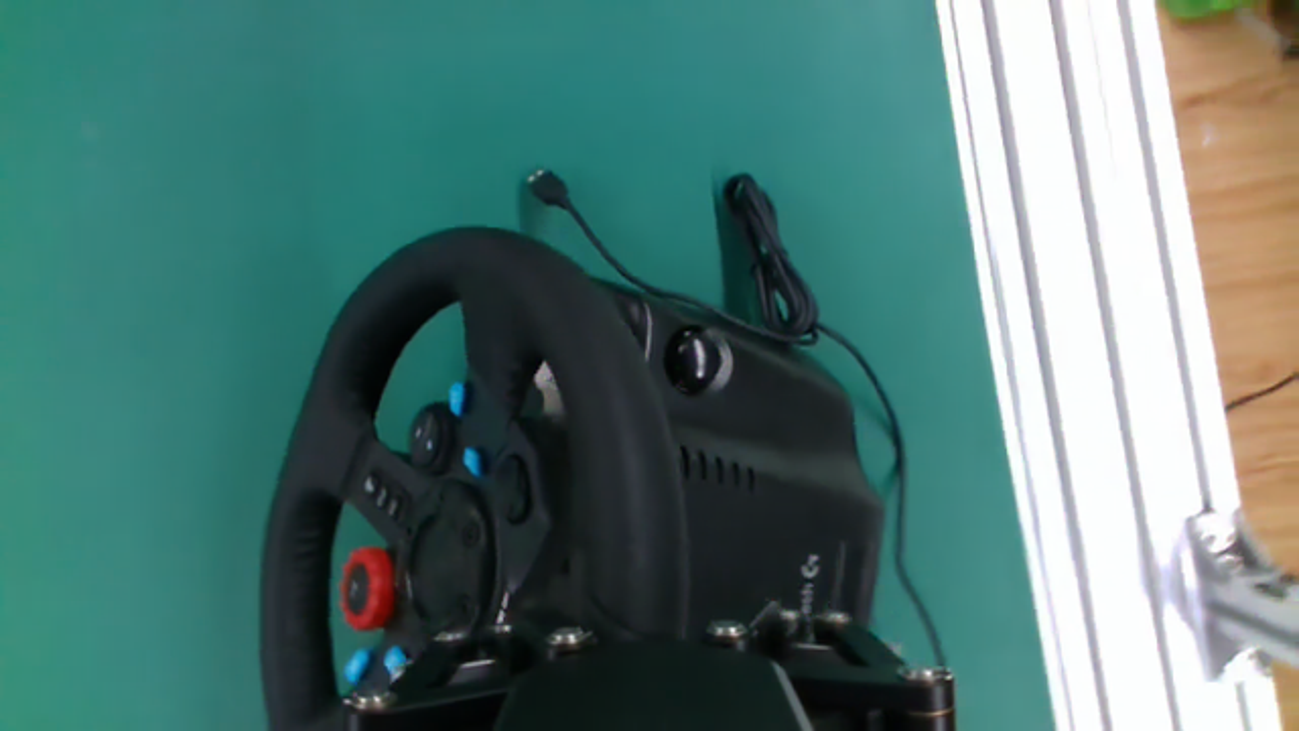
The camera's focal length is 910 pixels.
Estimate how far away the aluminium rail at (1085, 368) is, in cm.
54.5
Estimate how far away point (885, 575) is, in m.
0.544
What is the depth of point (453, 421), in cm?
38.9
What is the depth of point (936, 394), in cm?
54.5
